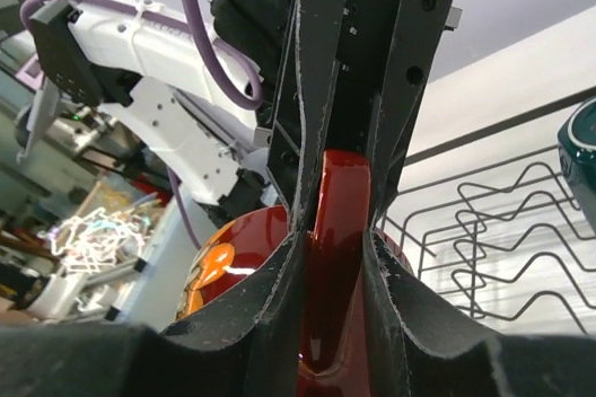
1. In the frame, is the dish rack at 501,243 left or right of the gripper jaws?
Right.
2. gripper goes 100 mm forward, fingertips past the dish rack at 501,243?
No.
